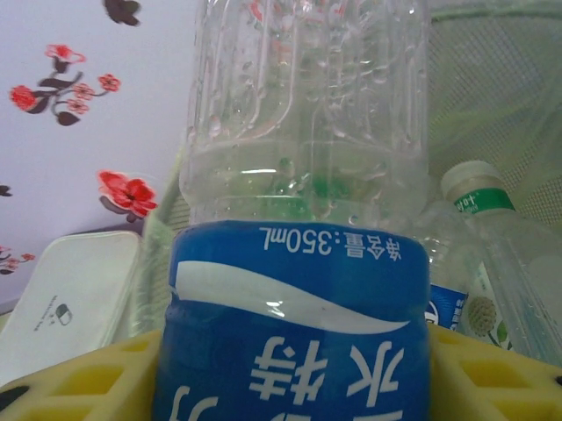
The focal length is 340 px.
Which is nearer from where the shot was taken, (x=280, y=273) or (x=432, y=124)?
(x=280, y=273)

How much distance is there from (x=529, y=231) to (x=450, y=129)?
8.7 centimetres

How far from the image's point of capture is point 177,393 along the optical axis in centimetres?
6.4

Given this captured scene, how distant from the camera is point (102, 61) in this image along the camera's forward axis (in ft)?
1.170

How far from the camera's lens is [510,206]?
23.3 cm

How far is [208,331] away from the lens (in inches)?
2.46

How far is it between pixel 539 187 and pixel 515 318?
0.103m

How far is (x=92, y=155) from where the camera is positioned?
0.449 meters

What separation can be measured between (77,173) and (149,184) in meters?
0.095

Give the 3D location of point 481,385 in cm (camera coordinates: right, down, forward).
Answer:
(4.1, 3.6, 6.9)

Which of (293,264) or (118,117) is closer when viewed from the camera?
(293,264)

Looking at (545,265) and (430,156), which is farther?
(430,156)

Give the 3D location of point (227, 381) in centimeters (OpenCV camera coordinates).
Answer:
(-1.0, 3.0, 5.9)

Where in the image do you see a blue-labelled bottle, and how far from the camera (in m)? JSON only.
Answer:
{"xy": [294, 307], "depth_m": 0.060}

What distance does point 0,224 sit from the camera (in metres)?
0.530

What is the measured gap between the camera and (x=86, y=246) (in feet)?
1.727

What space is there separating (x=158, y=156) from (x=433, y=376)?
45.5 cm

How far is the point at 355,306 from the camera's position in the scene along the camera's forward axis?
2.41 inches
